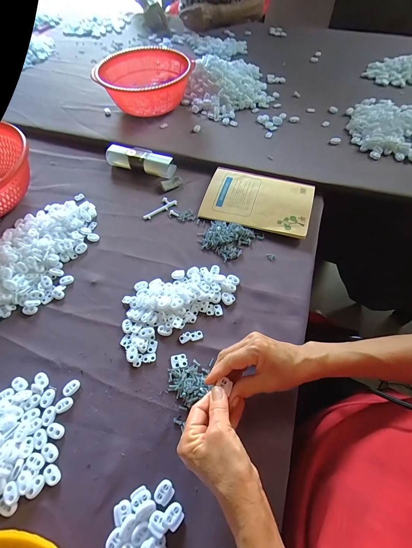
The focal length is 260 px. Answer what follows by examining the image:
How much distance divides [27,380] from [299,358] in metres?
0.370

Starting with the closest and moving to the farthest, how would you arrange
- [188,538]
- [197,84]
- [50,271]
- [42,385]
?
[188,538] → [42,385] → [50,271] → [197,84]

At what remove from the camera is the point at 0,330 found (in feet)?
1.355

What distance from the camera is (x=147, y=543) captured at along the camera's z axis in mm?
268

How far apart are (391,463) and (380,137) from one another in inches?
25.00

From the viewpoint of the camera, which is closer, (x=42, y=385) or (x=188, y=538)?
(x=188, y=538)

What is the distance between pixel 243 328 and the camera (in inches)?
15.55

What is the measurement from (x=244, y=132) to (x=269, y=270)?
403 millimetres

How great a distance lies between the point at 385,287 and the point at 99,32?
4.787ft

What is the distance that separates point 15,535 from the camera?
0.257 metres

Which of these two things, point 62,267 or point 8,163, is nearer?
point 62,267

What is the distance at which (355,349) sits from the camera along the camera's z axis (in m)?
0.314

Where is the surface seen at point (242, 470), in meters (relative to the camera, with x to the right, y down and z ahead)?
(0.032, 0.173, 0.227)

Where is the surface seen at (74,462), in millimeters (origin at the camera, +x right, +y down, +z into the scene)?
(-160, 230, 317)

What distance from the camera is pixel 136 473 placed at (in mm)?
307

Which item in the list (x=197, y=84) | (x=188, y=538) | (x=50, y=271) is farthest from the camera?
(x=197, y=84)

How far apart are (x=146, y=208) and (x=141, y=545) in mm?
504

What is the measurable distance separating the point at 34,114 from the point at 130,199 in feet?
1.487

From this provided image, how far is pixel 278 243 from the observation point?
0.483 meters

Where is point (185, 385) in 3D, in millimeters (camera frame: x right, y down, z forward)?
(-28, 151, 351)

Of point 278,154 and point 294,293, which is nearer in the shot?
point 294,293

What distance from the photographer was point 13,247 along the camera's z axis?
1.542 ft

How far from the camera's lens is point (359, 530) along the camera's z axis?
21.3cm
